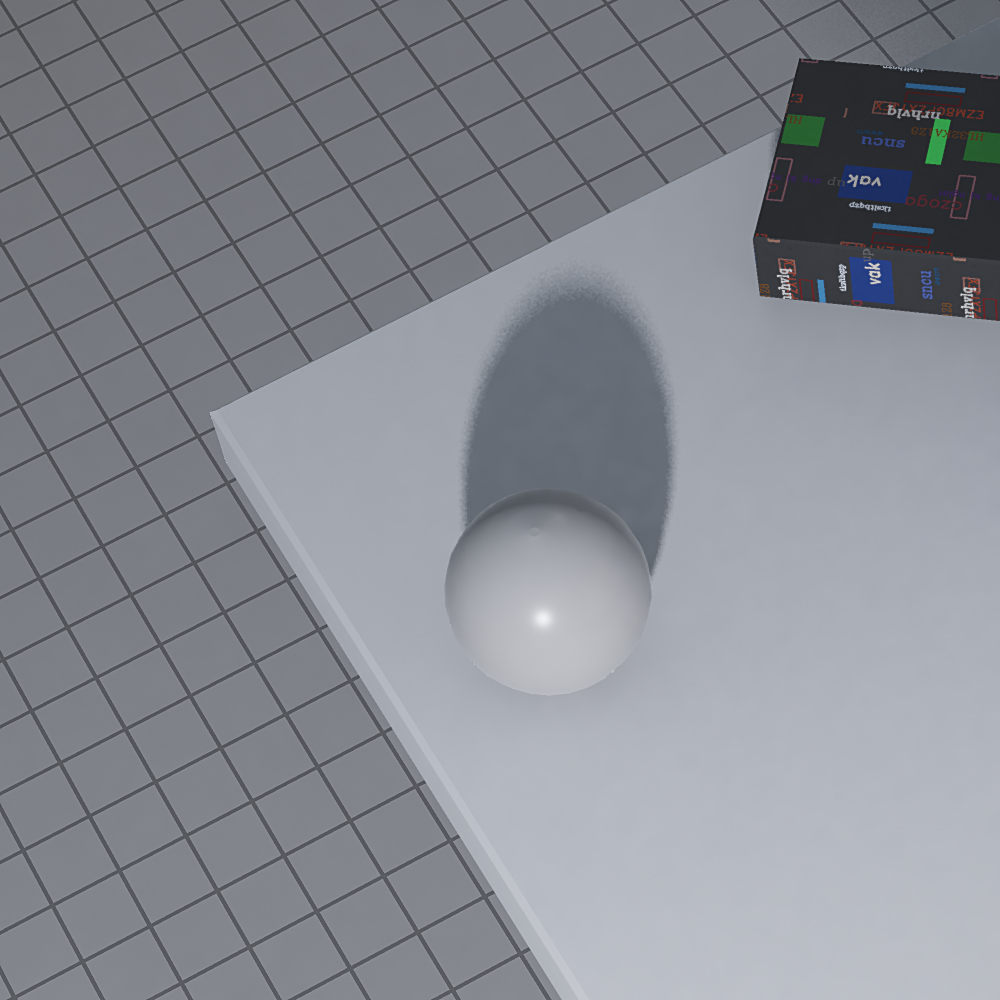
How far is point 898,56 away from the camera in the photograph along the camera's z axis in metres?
2.184

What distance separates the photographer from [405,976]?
1.875 metres

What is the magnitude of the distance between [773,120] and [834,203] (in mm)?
1080

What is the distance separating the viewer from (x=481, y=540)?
101.5 cm

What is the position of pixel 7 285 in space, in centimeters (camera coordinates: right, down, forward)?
(-28.5, -12.4, 217.5)

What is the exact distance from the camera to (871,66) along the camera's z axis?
1.127 metres

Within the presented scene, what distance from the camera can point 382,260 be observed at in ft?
7.046

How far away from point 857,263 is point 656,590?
11.6 cm

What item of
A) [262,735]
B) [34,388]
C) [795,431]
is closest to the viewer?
[795,431]

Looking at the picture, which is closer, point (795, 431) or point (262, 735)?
point (795, 431)

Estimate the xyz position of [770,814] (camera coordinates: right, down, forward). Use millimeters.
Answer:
(73, 85, 1014)

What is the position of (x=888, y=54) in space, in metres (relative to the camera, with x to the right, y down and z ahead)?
(0.226, -0.259, 2.186)

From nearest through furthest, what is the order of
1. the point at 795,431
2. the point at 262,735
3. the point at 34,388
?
the point at 795,431, the point at 262,735, the point at 34,388

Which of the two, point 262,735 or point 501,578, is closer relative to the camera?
point 501,578

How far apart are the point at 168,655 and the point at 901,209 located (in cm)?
97.5

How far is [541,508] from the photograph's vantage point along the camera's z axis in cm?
101.5

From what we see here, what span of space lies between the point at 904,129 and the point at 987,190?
0.113ft

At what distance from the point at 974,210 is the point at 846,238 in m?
0.038

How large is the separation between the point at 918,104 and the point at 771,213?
0.058 metres

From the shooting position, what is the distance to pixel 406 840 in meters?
1.921

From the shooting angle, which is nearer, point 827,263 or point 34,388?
point 827,263

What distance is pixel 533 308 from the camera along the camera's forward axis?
3.697 ft

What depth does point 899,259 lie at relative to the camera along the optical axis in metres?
1.087
